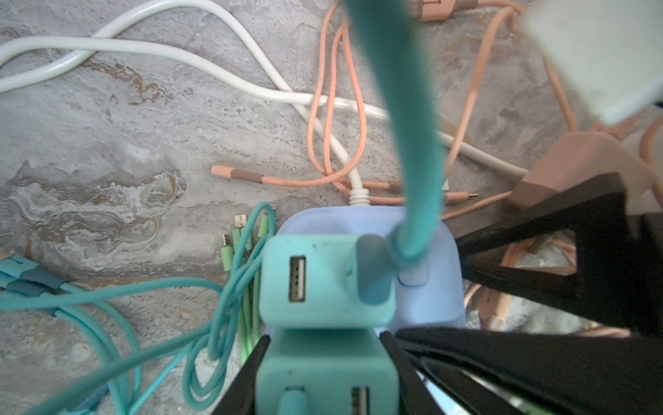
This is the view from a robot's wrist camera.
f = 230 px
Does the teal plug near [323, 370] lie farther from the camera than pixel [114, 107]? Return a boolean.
False
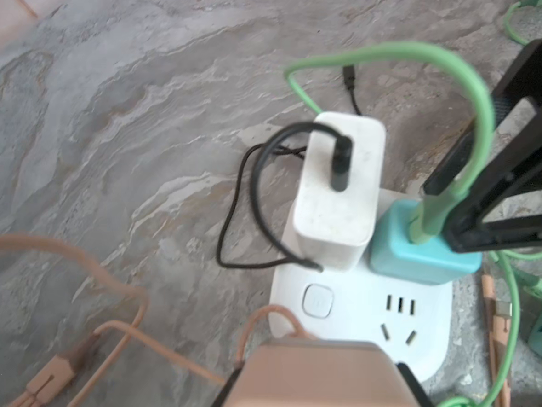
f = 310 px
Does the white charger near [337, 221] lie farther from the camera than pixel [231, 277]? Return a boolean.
False
